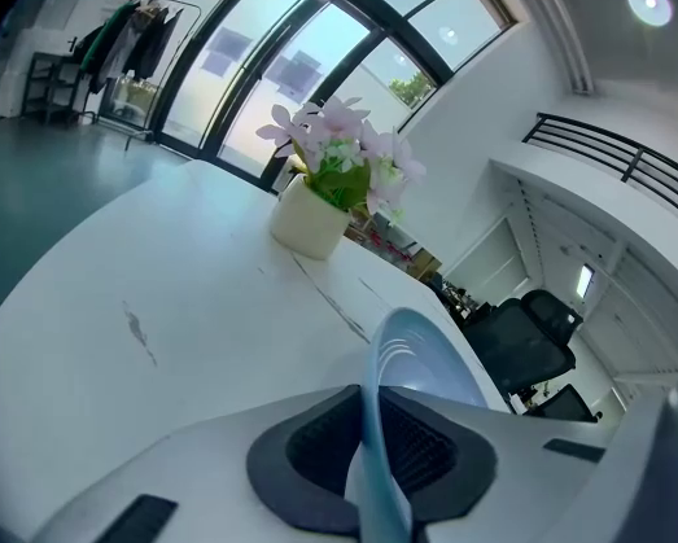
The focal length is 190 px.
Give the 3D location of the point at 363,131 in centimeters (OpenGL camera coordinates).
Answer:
(2.4, 15.8, -19.6)

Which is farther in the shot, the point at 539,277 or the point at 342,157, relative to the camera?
the point at 539,277

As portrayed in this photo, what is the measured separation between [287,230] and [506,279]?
553.1 centimetres

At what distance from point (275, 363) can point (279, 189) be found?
248.0cm

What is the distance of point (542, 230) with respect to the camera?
8.245 feet

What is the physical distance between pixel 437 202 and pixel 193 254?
293.9 cm

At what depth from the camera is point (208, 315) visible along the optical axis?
0.407 feet

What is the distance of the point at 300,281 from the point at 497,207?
12.361ft

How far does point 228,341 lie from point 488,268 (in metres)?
4.78

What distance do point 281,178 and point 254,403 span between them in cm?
257.2

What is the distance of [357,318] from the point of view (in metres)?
0.23

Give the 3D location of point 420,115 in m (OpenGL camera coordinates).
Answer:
(0.890, 1.859, -1.870)

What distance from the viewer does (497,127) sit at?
1.86 m

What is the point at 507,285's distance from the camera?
13.122ft

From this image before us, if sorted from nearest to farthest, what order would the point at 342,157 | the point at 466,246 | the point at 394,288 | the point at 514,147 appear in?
the point at 342,157, the point at 394,288, the point at 514,147, the point at 466,246

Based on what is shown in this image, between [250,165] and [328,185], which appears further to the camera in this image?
[250,165]

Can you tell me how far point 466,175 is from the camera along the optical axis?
2.28 metres

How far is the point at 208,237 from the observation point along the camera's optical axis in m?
0.18

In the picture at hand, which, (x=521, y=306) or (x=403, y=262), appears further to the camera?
(x=403, y=262)

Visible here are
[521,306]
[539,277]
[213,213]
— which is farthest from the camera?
[539,277]

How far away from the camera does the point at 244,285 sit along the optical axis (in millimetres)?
166

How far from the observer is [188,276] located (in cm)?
13.6

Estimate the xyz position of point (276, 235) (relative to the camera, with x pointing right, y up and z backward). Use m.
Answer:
(-0.082, 0.048, -0.255)
